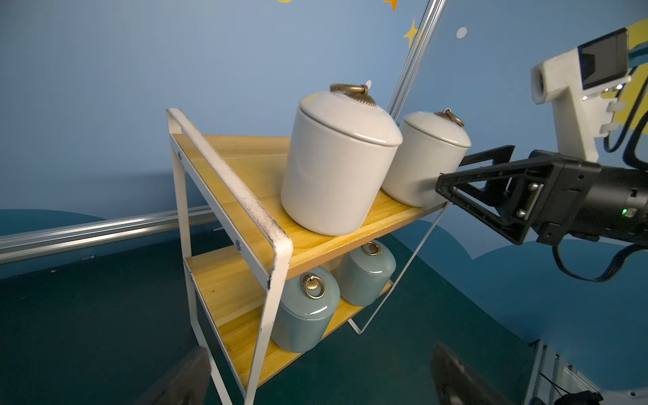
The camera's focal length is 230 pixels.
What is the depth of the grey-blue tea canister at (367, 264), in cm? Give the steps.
Physical span ≈ 9.6 cm
Edges: (345, 300), (381, 243)
Span in the image = sqrt((381 - 345)^2 + (300 - 243)^2) = 67 px
Distance from the camera = focal length * physical span / span in the image = 230 * 9.6 / 67 = 33.0 cm
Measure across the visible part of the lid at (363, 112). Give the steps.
Physical span ≈ 5.7 cm
Edges: (315, 93), (397, 127)
Span in the image = sqrt((397 - 315)^2 + (127 - 93)^2) = 89 px
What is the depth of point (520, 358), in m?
0.565
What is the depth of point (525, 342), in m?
0.660
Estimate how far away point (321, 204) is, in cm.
15.3
